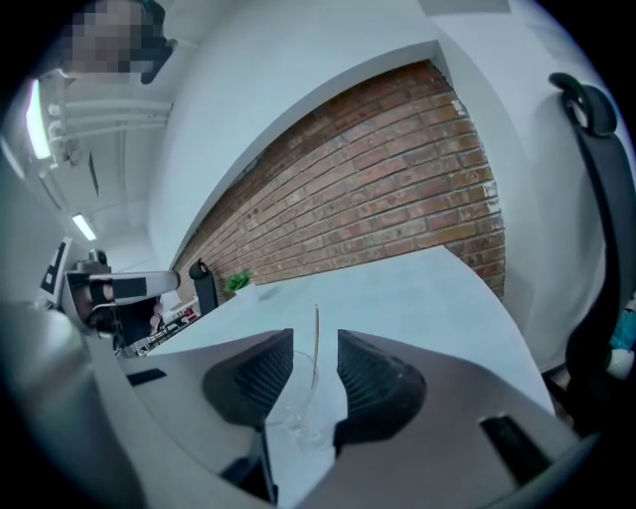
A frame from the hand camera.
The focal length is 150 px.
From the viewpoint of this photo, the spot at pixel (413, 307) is 0.27m away.
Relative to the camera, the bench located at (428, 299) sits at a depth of 0.27m.
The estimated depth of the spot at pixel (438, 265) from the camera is 0.35m.
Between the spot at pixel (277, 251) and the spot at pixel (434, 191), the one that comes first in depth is the spot at pixel (434, 191).
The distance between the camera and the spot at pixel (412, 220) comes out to 0.48m.
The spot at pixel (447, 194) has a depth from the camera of 0.39m.
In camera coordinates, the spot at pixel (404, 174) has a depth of 0.44m.
